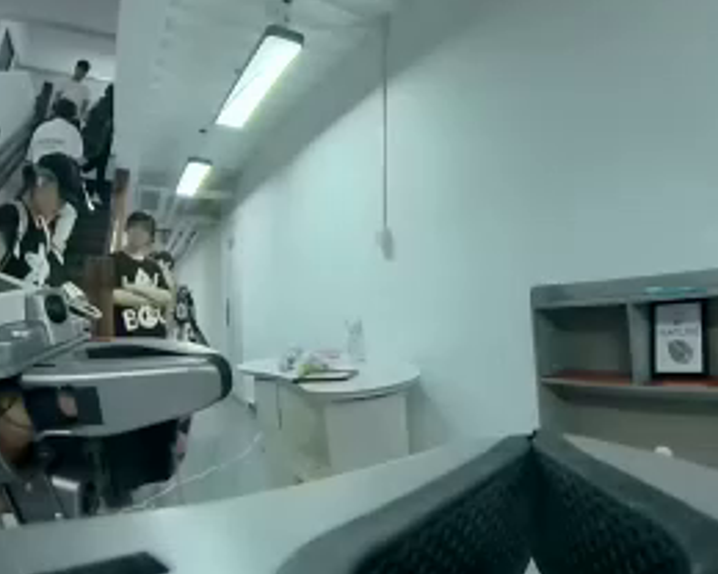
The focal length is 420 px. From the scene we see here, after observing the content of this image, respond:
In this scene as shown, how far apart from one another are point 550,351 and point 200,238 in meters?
4.677

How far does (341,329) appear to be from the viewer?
8.151ft

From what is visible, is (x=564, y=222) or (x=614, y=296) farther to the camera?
(x=564, y=222)

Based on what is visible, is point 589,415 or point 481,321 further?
point 481,321

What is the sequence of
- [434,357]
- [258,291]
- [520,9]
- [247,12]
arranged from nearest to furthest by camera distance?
[520,9]
[434,357]
[247,12]
[258,291]

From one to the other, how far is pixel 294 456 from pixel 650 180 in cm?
166.7

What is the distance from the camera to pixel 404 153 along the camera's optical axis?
192.5 cm

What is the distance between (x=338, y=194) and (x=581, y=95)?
1.676 meters

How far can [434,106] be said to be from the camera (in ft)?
5.682

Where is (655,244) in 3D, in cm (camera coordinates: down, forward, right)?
(-9.7, 87.5, 74.4)

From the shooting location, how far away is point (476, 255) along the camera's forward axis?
1501 mm

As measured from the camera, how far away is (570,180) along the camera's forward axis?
1.113 meters

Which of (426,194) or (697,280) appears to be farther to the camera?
(426,194)

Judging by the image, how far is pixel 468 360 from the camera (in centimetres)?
154.8

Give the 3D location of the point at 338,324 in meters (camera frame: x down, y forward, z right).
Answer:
(0.213, 2.519, -0.120)

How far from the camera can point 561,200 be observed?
3.758 ft

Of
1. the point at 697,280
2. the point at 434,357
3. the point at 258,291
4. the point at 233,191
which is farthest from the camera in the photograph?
the point at 233,191

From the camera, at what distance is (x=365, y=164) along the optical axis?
2251mm

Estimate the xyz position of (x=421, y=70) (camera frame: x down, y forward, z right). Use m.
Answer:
(-1.021, 1.834, 0.239)

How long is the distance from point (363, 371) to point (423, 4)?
1.766m

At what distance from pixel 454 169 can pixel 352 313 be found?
1.043m

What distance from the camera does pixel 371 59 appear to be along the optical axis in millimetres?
2268

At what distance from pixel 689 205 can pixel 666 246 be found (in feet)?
0.407
